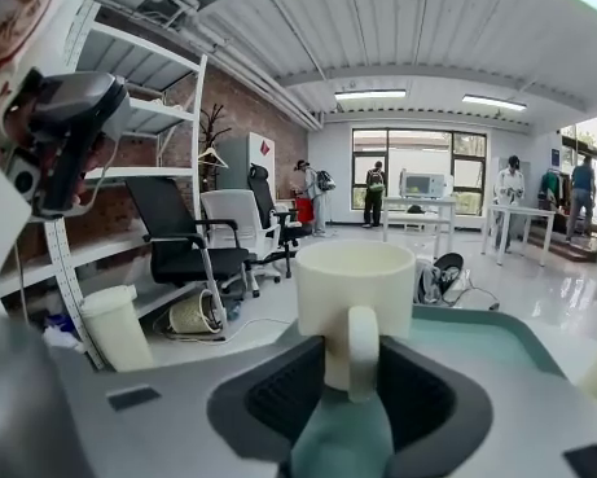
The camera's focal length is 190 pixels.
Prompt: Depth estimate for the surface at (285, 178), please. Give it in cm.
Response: 416.2

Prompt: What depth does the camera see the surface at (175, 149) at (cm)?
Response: 198.0

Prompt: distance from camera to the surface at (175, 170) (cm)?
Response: 135.9

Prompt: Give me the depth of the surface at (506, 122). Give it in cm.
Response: 259.8

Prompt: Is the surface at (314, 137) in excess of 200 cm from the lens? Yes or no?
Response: Yes

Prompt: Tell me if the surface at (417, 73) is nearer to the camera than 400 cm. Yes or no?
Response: Yes

